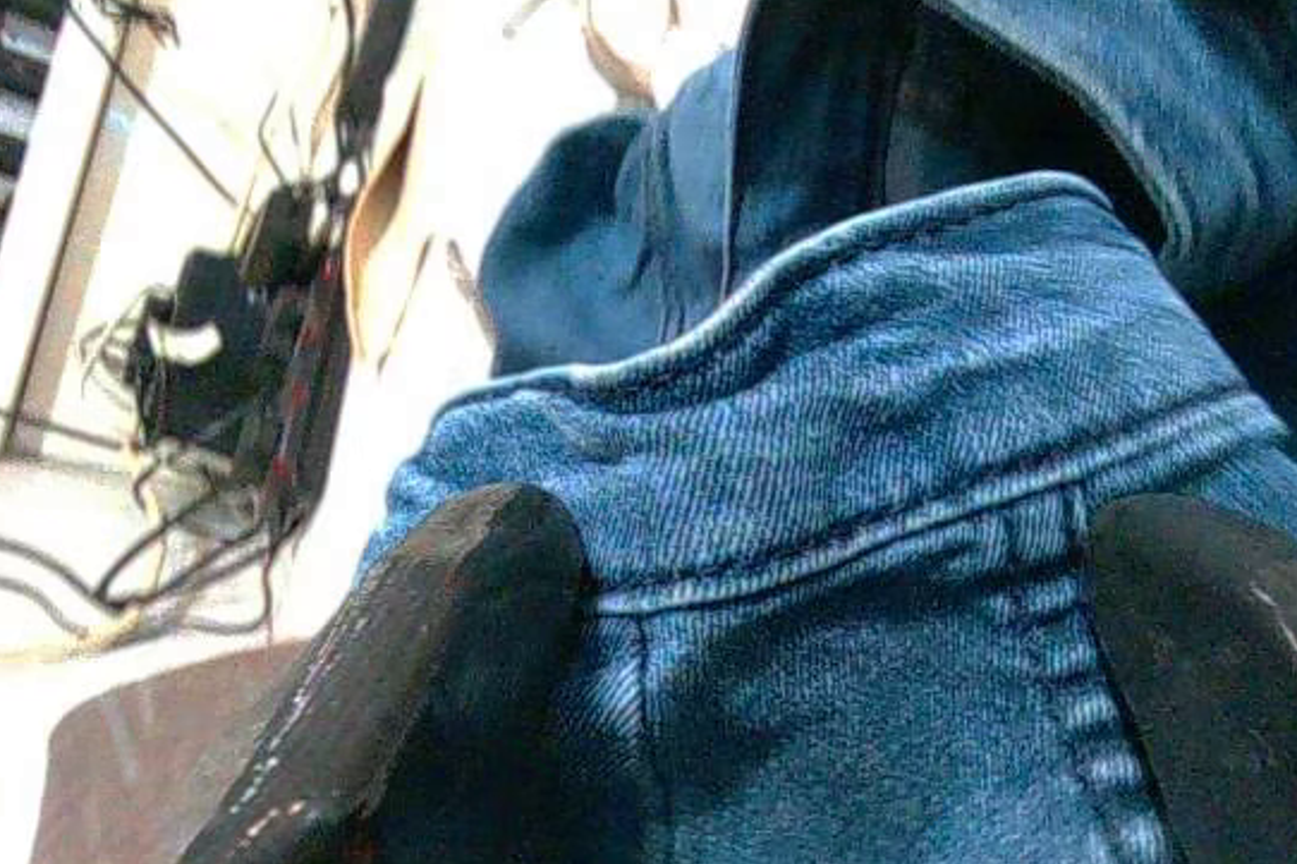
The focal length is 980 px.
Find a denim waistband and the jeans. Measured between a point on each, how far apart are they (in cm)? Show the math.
Denim waistband: at (934, 343), depth ≈ 10.6 cm
Jeans: at (967, 264), depth ≈ 11.0 cm
Gap across the image ≈ 1.0 cm
Depth gap = 11.0 - 10.6 = 0.4 cm
Distance = sqrt(gap across the image^2 + depth gap^2) = sqrt(1.0^2 + 0.4^2) = 1.1 cm
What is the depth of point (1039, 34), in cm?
13.4
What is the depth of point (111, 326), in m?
0.720
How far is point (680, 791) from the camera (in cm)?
9.9
